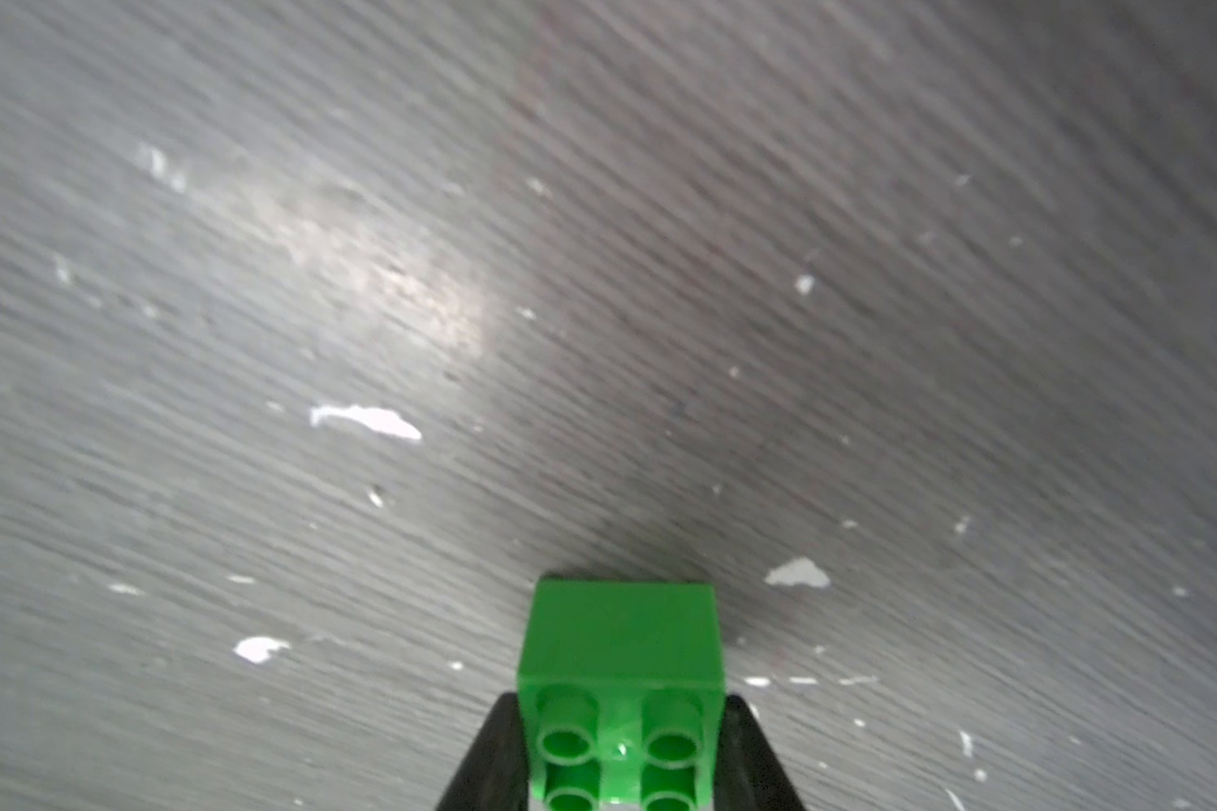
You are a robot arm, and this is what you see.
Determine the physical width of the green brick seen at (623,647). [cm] 3.2cm
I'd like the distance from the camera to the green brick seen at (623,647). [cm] 8.7cm
